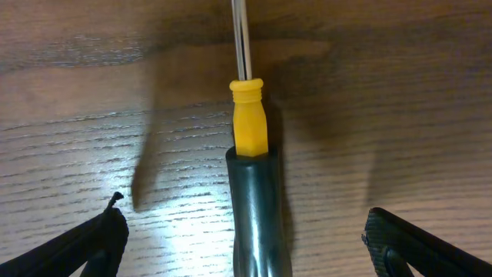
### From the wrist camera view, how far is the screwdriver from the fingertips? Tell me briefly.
Looks like 1.3 cm.

